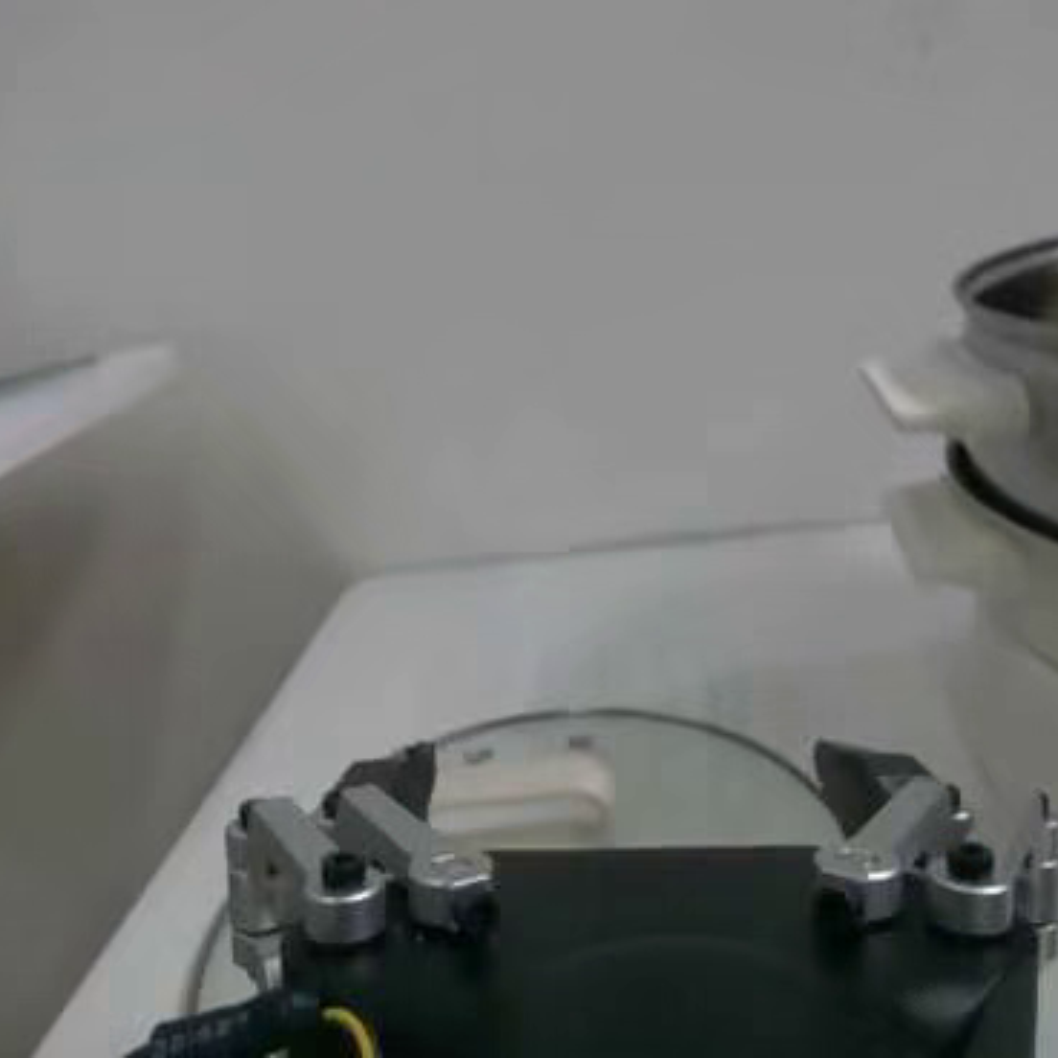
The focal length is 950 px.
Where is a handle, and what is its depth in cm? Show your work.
Location: (950, 395)
Opposite edges: (875, 389), (1024, 389)
Apparent span = 1024 - 875 = 149 px
Physical span ≈ 5.3 cm
Depth = focal length · physical span / apparent span = 950 · 5.3 / 149 = 33.8 cm
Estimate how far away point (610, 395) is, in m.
0.692
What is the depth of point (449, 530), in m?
0.741
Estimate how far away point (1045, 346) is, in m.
0.308
